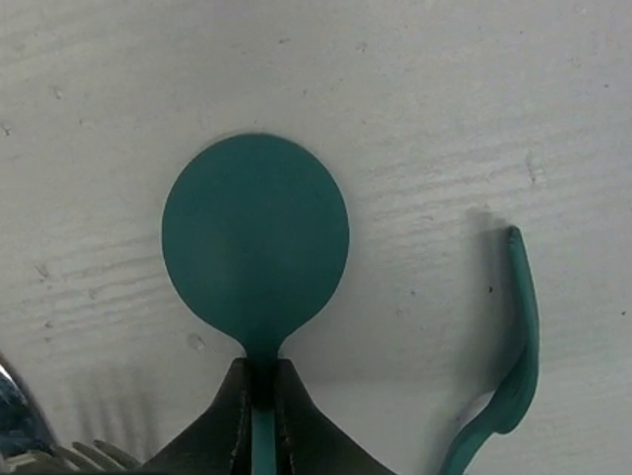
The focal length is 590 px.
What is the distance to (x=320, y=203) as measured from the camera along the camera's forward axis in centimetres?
13.1

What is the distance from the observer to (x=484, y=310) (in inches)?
5.79

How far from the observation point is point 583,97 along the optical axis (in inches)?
5.18

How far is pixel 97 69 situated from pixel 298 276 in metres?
0.062

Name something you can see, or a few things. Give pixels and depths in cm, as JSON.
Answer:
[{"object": "round-bowled teal plastic spoon", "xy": [255, 230], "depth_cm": 12.8}]

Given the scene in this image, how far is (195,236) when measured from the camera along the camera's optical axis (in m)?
0.128

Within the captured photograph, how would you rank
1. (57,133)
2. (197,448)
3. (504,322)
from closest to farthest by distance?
(197,448), (57,133), (504,322)

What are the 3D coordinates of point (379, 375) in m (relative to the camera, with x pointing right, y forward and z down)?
(0.017, 0.152, 0.036)

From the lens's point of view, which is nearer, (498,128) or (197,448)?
(197,448)

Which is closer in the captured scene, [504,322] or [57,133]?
[57,133]

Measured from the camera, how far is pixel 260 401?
0.360ft

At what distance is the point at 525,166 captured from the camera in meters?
0.136

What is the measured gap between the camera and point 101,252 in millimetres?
137

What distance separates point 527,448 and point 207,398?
90 millimetres

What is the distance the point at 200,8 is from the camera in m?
0.121

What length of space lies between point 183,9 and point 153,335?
0.250 feet

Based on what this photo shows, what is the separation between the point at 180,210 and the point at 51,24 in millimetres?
46

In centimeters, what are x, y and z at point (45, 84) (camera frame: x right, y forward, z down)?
(-5.8, 12.4, -3.3)
